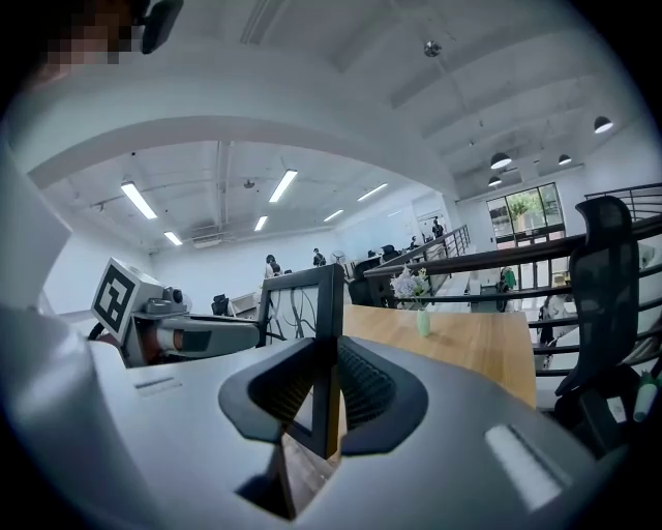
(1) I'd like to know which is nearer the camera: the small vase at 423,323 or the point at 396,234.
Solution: the small vase at 423,323
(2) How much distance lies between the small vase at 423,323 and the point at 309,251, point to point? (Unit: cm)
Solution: 589.3 centimetres
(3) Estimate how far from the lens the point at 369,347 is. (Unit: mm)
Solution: 85 millimetres
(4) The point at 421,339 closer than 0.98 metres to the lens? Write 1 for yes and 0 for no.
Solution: 1
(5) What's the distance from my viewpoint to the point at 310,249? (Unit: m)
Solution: 6.331 metres
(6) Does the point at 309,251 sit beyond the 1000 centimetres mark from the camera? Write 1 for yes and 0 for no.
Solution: 0
